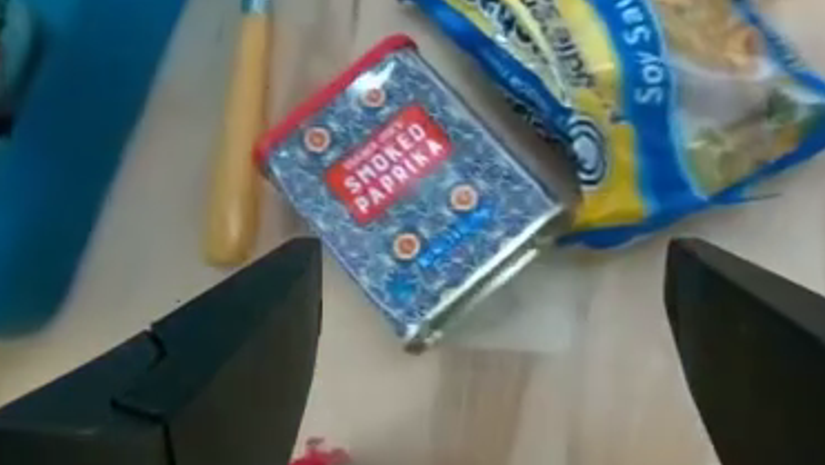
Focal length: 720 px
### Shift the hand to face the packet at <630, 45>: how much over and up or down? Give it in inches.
2.2 to the right; 0.1 up

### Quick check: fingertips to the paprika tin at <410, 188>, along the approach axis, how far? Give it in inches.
4.2

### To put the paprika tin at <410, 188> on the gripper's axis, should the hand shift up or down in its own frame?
down

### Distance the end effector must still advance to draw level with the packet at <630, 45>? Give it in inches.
5.7

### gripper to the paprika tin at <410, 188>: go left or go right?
left

